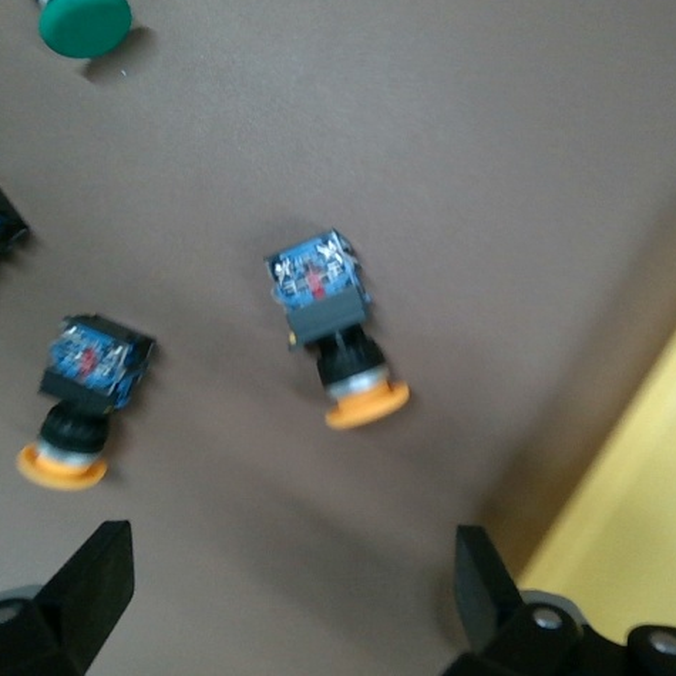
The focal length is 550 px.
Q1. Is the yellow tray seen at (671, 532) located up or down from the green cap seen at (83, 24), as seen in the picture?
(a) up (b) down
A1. (b)

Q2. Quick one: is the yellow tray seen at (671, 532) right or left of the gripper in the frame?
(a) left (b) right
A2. (b)

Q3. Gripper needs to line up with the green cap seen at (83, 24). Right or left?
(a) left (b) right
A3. (a)

